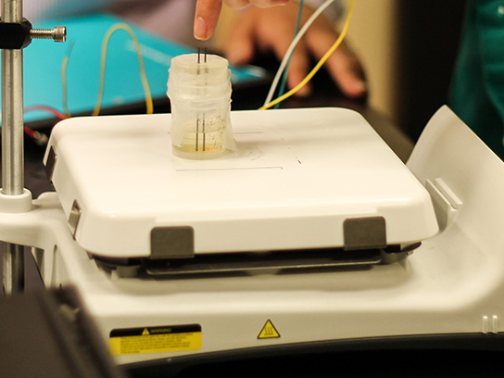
From one end to the other, the plastic container seen at (200,106) is roughly 5.3 centimeters.
Seen from the camera, the white wire seen at (317,14) lies at a depth of 76.2 centimeters.
The true width of the plastic container seen at (200,106) is 3.0 centimeters.
The 3D distance between the plastic container seen at (200,106) and the white hotplate seen at (237,185) comes to 6.0 centimeters.
